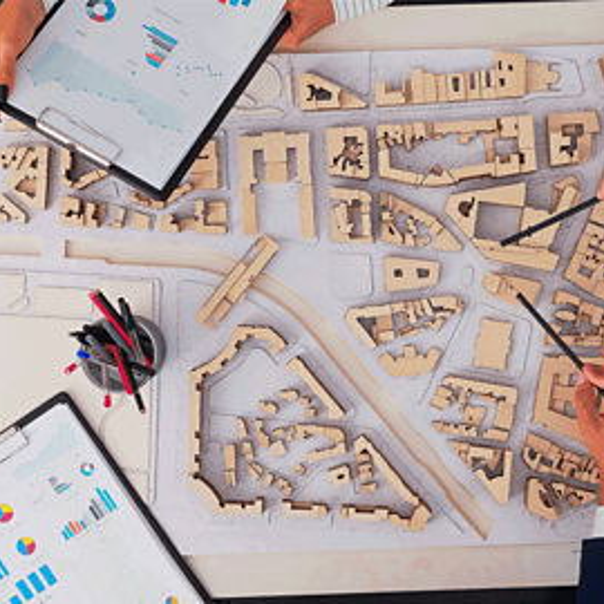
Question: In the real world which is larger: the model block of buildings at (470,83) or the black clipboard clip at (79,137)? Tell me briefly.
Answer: The model block of buildings, I'd say.

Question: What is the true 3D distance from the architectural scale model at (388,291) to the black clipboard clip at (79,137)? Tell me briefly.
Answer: Estimated: 392 millimeters.

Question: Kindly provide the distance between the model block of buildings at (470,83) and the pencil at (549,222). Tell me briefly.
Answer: Roughly 198 millimeters in a straight line.

